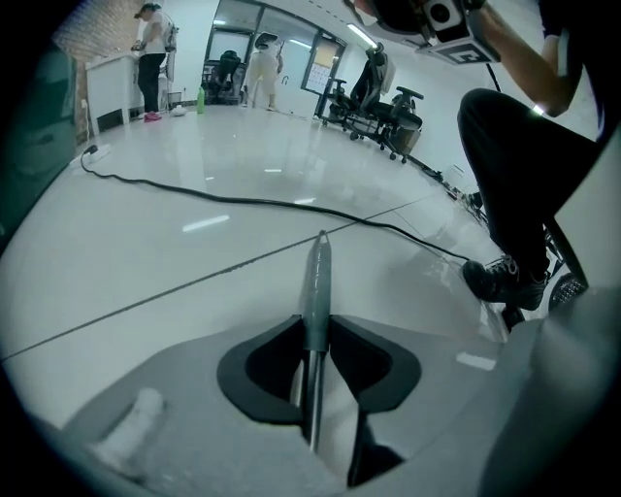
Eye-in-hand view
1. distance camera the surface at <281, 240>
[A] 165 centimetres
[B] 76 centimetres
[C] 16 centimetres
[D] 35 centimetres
C
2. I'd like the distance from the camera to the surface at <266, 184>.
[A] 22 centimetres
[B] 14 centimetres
A
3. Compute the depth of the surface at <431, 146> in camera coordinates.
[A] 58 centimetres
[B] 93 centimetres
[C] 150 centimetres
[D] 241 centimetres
D
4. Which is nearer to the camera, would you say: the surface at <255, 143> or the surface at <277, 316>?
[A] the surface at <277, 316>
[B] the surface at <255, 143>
A
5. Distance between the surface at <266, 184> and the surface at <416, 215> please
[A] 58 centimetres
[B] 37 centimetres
B
